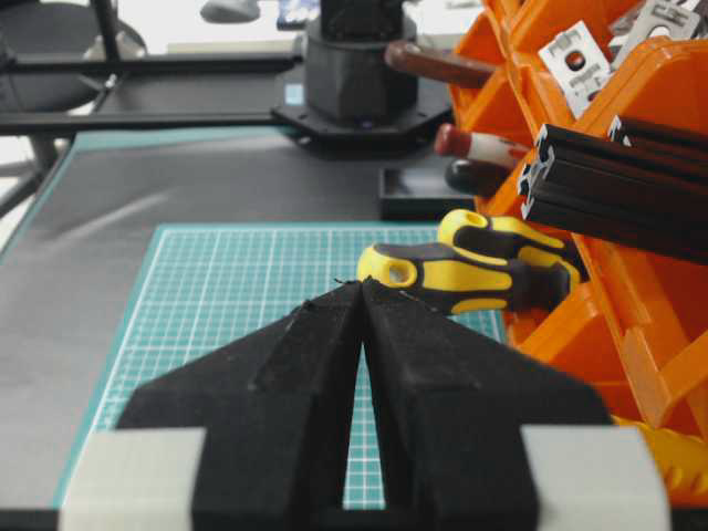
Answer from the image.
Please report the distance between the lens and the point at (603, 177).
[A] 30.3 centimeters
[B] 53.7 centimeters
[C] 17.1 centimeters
C
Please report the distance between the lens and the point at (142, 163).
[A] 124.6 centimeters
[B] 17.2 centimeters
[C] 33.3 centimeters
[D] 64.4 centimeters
D
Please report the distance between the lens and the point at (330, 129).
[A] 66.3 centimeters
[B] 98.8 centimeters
A
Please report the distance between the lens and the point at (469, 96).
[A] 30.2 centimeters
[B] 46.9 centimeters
B
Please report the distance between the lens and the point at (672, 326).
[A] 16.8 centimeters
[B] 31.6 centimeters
A
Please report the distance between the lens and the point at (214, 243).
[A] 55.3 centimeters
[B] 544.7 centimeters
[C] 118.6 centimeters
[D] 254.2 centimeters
A
